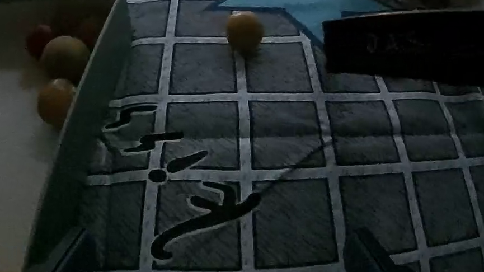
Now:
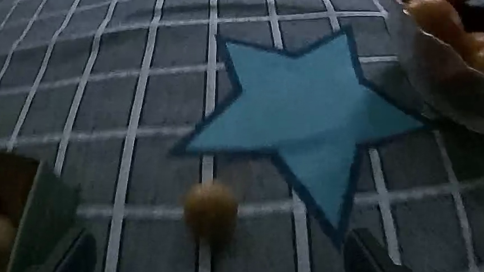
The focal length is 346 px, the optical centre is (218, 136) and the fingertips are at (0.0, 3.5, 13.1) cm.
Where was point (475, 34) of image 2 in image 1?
out of view
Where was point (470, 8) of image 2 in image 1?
out of view
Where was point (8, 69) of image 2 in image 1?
out of view
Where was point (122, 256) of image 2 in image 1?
[174, 66]
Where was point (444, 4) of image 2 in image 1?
out of view
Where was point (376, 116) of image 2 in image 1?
[355, 0]
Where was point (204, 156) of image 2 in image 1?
[233, 10]
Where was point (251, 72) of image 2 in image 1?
out of view
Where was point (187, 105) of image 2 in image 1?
out of view
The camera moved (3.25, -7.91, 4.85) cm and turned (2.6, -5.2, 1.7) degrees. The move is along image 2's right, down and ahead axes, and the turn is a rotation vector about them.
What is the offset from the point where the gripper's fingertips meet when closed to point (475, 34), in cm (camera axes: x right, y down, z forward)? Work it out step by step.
In image 1: out of view, so can't triangulate
Depth by eye: about 13.8 cm
Right of the camera: about 13.4 cm
Down from the camera: about -5.3 cm
Offset = (right, down, depth) - fingertips = (13.4, -5.3, 13.8) - (0.0, 3.5, 13.1) = (13.4, -8.8, 0.7) cm
If I closed now, would that point be between the fingertips? no
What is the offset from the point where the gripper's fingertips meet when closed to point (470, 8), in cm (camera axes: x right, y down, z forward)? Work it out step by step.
In image 1: out of view, so can't triangulate
Depth by eye: about 14.9 cm
Right of the camera: about 14.4 cm
Down from the camera: about -7.3 cm
Offset = (right, down, depth) - fingertips = (14.4, -7.3, 14.9) - (0.0, 3.5, 13.1) = (14.4, -10.8, 1.8) cm
If I closed now, would that point be between the fingertips? no
